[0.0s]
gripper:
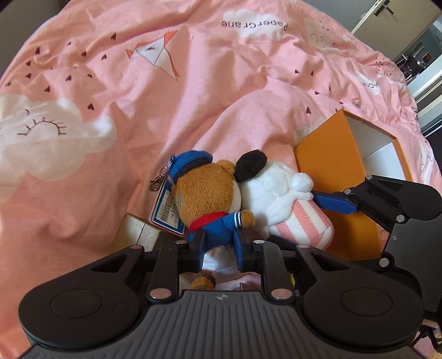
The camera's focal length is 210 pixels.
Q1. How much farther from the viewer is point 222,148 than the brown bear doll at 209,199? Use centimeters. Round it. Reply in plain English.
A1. by 10 centimeters

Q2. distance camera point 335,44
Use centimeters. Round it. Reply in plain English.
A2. About 61 centimeters from the camera.

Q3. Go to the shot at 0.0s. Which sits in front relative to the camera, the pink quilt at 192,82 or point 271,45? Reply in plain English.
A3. Going with the pink quilt at 192,82.

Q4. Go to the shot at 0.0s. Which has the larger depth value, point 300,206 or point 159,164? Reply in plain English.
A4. Point 159,164 is the more distant one.

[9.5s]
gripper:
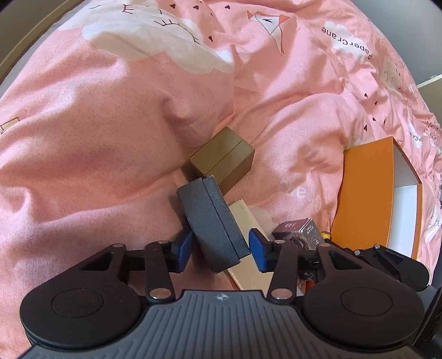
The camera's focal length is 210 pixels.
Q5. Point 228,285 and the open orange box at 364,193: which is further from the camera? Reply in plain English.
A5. Farther: the open orange box at 364,193

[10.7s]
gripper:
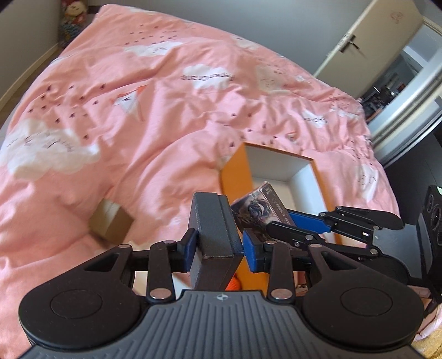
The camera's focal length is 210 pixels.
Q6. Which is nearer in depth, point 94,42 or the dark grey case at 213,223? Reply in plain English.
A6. The dark grey case at 213,223, I think.

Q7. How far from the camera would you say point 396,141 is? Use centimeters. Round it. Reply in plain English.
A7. The depth is 152 centimeters.

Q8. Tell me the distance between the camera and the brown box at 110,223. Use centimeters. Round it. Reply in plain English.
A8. 28 centimeters from the camera.

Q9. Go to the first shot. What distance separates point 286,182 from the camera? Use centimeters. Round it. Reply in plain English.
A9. 18 centimeters.

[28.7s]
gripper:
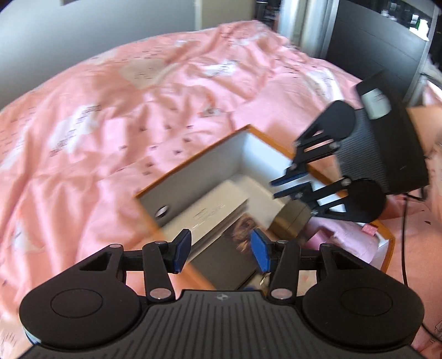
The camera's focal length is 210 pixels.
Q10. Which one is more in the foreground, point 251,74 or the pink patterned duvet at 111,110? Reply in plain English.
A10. The pink patterned duvet at 111,110 is in front.

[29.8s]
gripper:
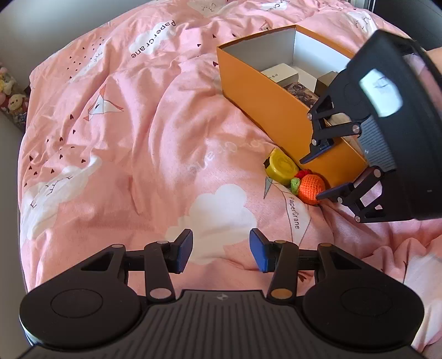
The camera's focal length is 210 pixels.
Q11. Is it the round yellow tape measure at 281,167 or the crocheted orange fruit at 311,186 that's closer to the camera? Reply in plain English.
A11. The nearer one is the crocheted orange fruit.

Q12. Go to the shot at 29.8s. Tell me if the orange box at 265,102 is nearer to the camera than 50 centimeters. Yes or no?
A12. Yes

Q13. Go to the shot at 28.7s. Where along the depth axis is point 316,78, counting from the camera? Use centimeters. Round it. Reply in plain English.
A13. I'd say 50 centimeters.

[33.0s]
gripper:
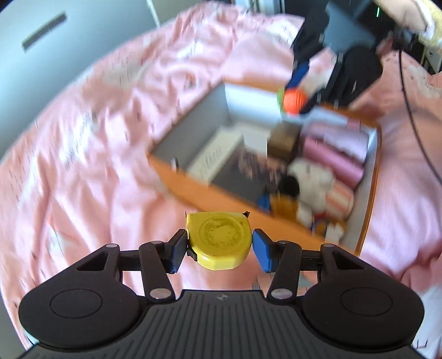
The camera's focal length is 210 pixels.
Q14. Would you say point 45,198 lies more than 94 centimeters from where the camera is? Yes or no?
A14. No

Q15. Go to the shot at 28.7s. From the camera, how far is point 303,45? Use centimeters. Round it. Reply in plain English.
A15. Somewhere near 159 centimeters.

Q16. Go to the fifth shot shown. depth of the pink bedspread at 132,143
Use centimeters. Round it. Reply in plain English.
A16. I'd estimate 35 centimeters.

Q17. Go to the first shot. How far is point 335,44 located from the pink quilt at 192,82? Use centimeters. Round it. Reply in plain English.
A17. Around 75 centimeters.

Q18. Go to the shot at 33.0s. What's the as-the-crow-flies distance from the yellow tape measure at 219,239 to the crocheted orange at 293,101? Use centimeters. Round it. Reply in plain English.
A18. Close to 22 centimeters.

